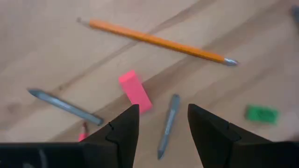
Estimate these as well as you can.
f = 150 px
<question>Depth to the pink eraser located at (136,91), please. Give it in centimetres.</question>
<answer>18 centimetres</answer>
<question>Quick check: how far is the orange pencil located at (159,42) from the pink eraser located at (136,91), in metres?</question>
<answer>0.06 metres</answer>
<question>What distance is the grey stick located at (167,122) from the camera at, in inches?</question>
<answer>8 inches</answer>
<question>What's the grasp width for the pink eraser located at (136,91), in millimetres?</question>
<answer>21 millimetres</answer>
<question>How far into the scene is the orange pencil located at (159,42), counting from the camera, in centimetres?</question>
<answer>17 centimetres</answer>
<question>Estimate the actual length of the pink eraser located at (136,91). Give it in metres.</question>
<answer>0.05 metres</answer>
